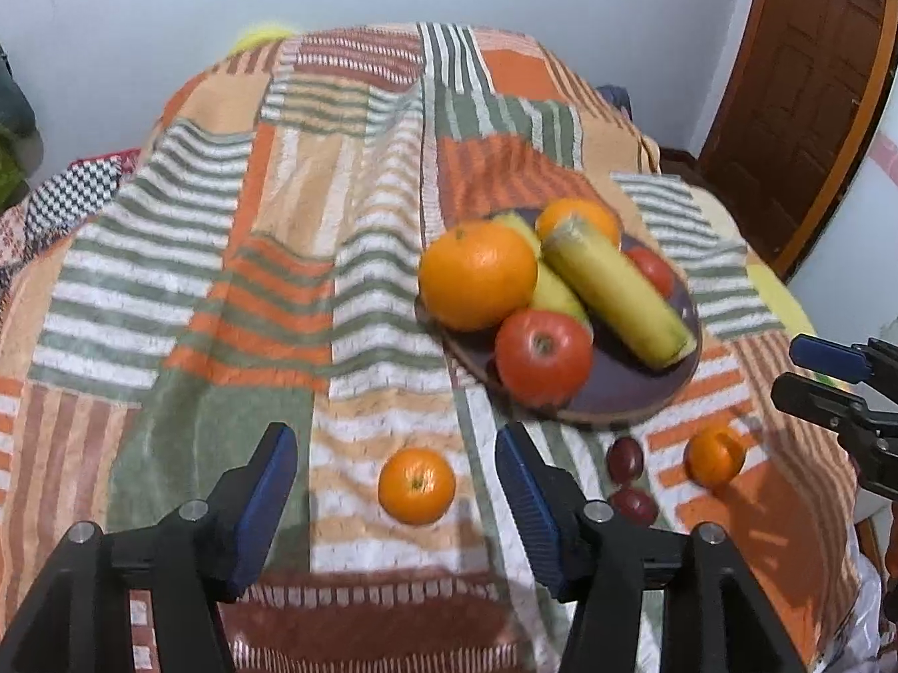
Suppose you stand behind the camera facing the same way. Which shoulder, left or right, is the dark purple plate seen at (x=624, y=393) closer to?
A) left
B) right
B
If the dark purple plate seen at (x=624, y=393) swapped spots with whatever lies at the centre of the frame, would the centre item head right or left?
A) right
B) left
A
